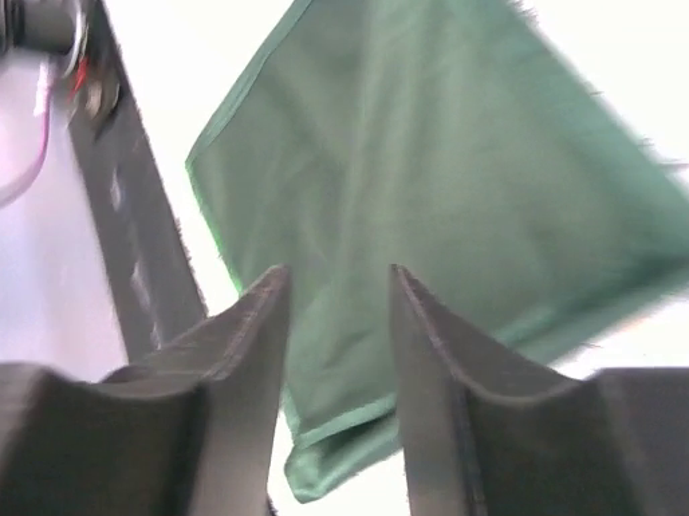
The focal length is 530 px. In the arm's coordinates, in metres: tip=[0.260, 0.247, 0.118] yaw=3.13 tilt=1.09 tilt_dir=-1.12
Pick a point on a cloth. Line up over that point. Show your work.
Cloth: at (404, 126)
Spot straight below the gripper: (494, 262)
Gap right in the image: about -0.046 m
Gap up in the image: about 0.065 m
Image right, in the arm's axes = (cos(yaw), sin(yaw)) = (cos(3.13), sin(3.13)) = (-1.000, 0.012)
Image up, in the arm's axes = (-sin(yaw), cos(yaw)) = (-0.012, -1.000)
Move = gap right * image right + gap up * image up = -0.046 * (-1.000, 0.012) + 0.065 * (-0.012, -1.000) = (0.045, -0.066) m
Goal = tip + move = (0.260, 0.247) + (0.045, -0.066) = (0.305, 0.181) m
Length of the move = sqrt(0.045^2 + (-0.066)^2) = 0.080 m
Lined up before the move (within 0.02 m)? 0.080 >= 0.02, so no
